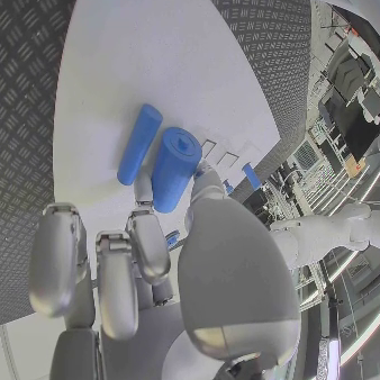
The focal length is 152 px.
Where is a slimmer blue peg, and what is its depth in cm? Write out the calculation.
Location: (138, 144)
Endpoints: (120, 182), (154, 108)
Size in pixels = √((154 − 120)² + (182 − 108)²) = 81 px
Actual size ≈ 5.0 cm
Distance from the camera = focal length × actual size ÷ size in pixels = 152 × 5.0 ÷ 81 = 9.4 cm
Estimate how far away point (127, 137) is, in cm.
9.7
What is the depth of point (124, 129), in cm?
9.0
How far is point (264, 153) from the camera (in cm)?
29.6
